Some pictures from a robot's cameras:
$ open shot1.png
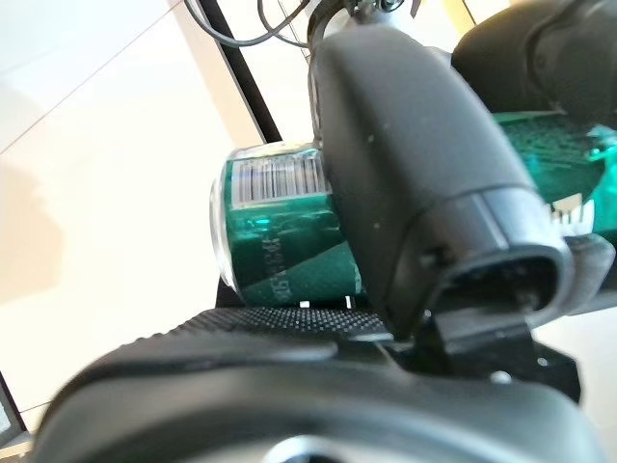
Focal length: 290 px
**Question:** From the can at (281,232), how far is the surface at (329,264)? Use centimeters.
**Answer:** 1.6cm

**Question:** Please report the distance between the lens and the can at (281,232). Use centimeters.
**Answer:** 7.8cm

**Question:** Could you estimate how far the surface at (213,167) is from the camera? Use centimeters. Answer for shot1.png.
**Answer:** 36.0cm

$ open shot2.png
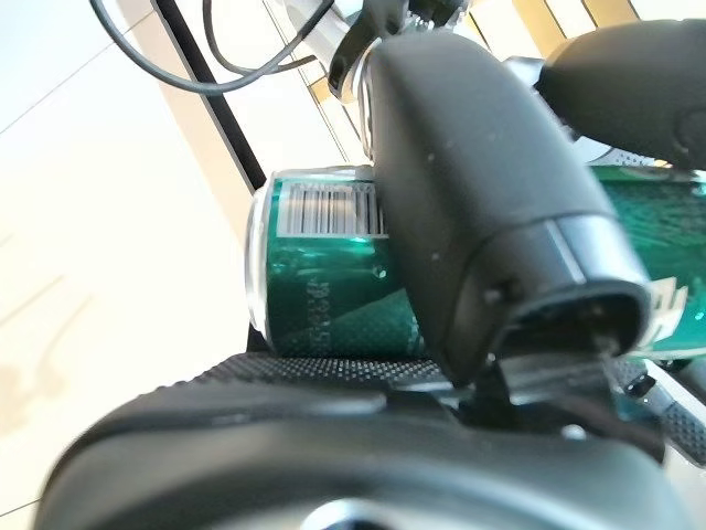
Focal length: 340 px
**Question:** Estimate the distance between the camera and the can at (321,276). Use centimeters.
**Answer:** 7.2cm

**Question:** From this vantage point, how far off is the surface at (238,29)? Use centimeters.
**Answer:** 32.0cm

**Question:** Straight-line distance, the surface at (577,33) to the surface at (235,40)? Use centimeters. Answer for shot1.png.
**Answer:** 33.1cm

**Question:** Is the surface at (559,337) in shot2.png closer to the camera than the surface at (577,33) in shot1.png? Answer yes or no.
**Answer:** yes

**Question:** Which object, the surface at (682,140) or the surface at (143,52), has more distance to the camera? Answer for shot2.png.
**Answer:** the surface at (143,52)

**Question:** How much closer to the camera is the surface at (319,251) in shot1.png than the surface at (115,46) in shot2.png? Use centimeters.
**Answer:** 26.8cm

